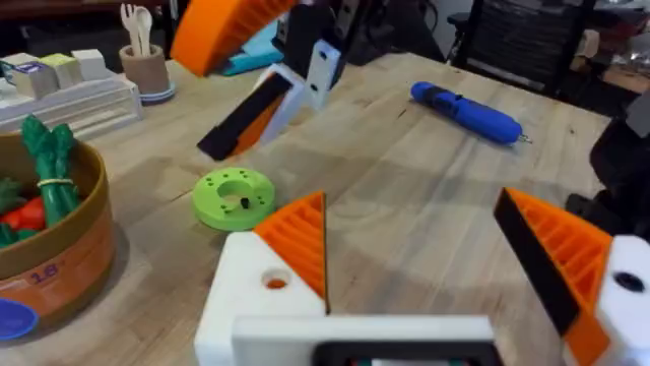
Roughly how long would you say the blue screwdriver located at x=467, y=110 is?
Options: 10.1 cm | 21.4 cm
-> 21.4 cm
In terms of distance to the camera, which is greater: the white holder located at x=76, y=110 or the blue screwdriver located at x=467, y=110?
Options: the white holder | the blue screwdriver
-> the blue screwdriver
